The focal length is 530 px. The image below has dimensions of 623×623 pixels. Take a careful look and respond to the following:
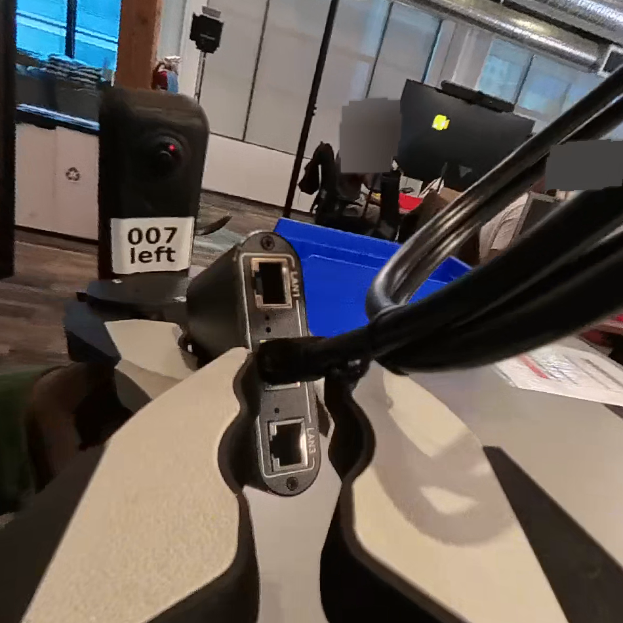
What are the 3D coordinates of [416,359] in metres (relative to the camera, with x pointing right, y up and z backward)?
(0.018, -0.010, -0.093)

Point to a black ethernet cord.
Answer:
(592, 249)

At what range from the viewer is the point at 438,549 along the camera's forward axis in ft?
0.23

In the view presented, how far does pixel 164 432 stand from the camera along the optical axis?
0.09 metres

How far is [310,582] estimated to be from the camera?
0.27 meters

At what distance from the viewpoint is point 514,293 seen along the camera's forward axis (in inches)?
3.09

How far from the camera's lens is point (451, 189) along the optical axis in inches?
154.86

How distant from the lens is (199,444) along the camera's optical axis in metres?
0.09

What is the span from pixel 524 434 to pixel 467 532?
0.52m

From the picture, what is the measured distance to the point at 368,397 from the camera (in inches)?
4.16

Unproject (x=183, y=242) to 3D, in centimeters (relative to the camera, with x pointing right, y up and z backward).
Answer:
(-6.5, 3.0, -27.2)

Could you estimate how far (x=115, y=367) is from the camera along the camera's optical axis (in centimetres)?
17.2
